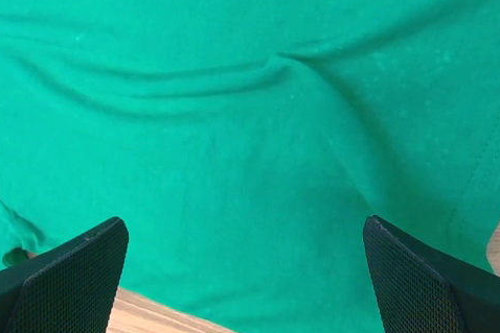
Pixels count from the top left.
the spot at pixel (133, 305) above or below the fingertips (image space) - below
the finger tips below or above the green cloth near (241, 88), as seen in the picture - below
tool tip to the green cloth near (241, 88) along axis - 11.6 cm
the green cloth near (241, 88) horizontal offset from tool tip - left: 0.4 cm
